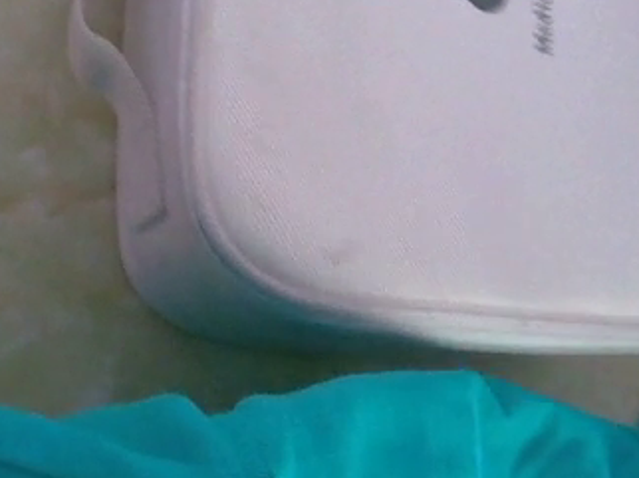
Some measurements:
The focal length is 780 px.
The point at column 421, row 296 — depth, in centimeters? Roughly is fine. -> The depth is 24 centimeters.
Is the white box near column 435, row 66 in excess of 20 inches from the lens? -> No.
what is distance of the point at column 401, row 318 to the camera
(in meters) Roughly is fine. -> 0.24 meters from the camera.
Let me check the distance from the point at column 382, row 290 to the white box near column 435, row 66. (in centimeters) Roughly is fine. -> Estimated: 8 centimeters.
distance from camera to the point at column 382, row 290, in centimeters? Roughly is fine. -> Maybe 23 centimeters.
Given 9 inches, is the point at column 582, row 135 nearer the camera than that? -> No.
